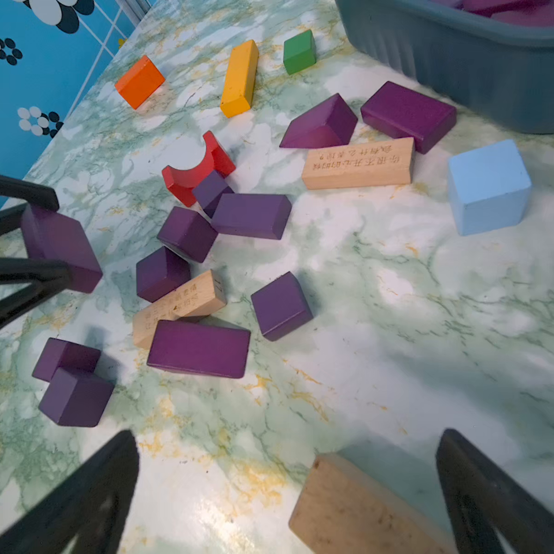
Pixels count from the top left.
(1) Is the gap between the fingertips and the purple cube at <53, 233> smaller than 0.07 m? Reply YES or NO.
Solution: NO
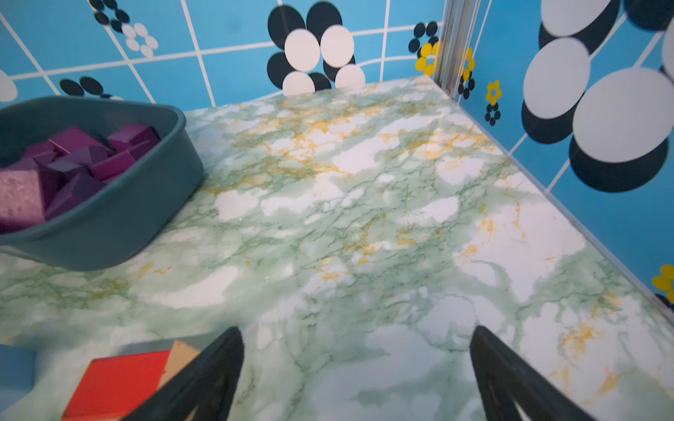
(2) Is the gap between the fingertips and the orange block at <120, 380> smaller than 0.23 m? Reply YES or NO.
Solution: YES
